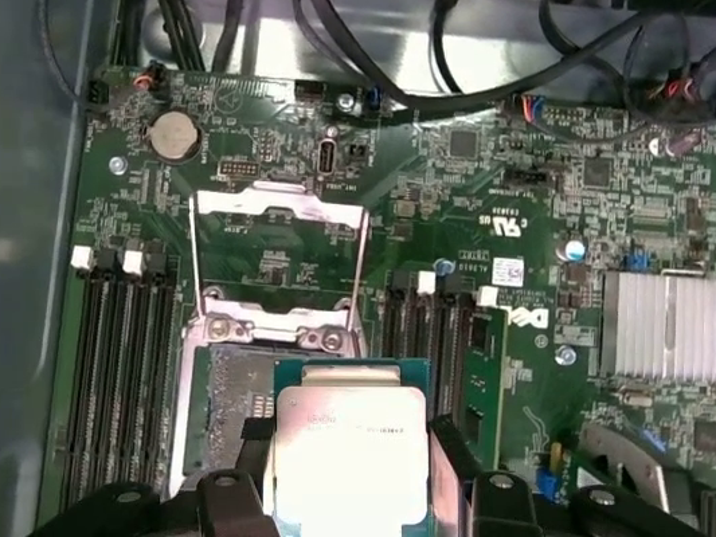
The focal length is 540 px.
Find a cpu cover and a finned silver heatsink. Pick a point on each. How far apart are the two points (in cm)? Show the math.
Cpu cover: pixel (282, 207), depth ~ 22.3 cm
Finned silver heatsink: pixel (662, 325), depth ~ 21.0 cm
Difference in the image plane ~ 15.9 cm
Depth difference = 22.3 - 21.0 = 1.3 cm
Straight-line distance = sqrt(difference in the image plane**2 + depth difference**2) = sqrt(15.9**2 + 1.3**2) = 16.0 cm
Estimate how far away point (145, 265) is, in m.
0.213
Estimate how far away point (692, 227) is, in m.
0.224
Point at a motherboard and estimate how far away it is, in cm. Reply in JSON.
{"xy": [484, 180], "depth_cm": 22.7}
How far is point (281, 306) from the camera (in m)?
0.223
